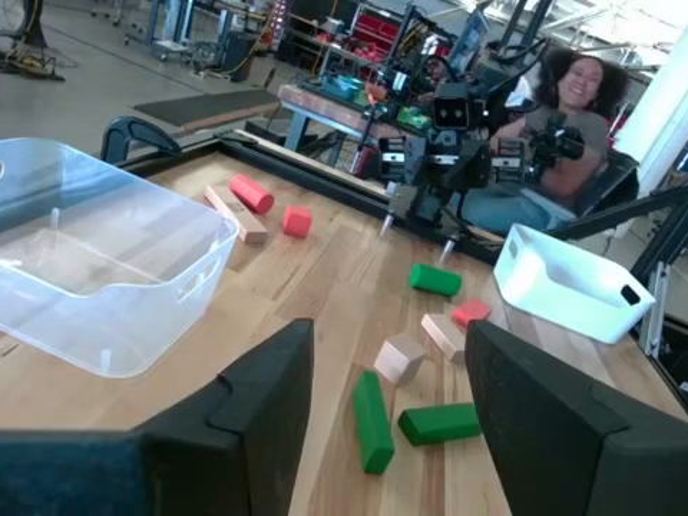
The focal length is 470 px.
Operator: Which way would you flick the red block at column 297, row 217, right or left from the camera's view, to shrink its gap to the plain wood cube at column 402, row 353?
Robot: Right
Operator: Pulled directly away from the camera, would the green bar block at column 373, row 424 lead the way ahead of the red block at column 297, row 217?
Robot: No
Operator: Suppose I rotate this shot 90° clockwise to make it portrait. Will the red block at column 297, row 217 sit lower or higher in the frame than the plain wood cube at column 402, row 353?
Robot: Higher
Operator: If the gripper traveled in a straight line from the camera to each object, which trip would be longer, the green bar block at column 373, row 424 or the red block at column 297, row 217?
Robot: The red block
